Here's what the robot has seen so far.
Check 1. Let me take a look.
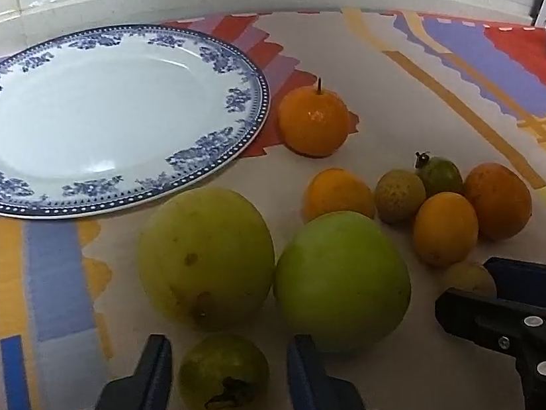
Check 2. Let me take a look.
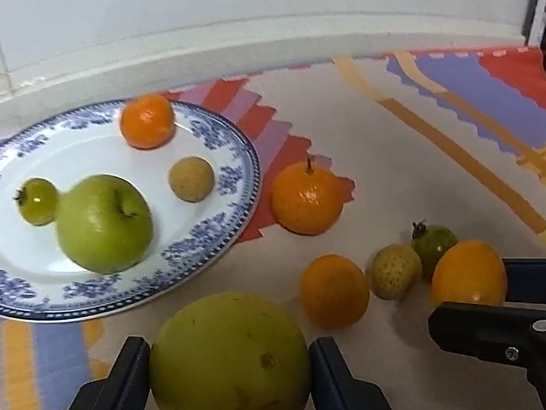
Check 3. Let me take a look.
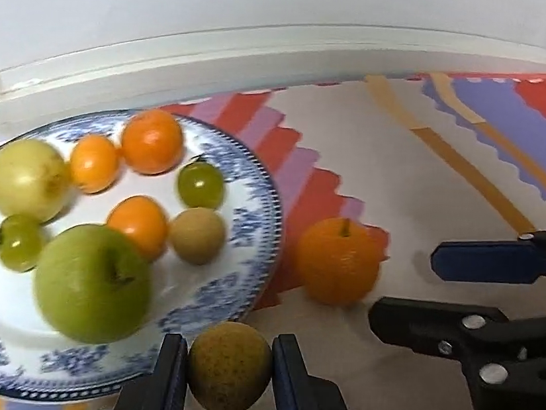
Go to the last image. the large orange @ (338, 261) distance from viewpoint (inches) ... 6.6
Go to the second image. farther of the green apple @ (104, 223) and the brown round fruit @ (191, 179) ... brown round fruit
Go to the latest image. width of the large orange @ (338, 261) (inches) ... 1.6
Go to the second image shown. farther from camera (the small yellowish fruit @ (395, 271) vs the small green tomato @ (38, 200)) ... small green tomato
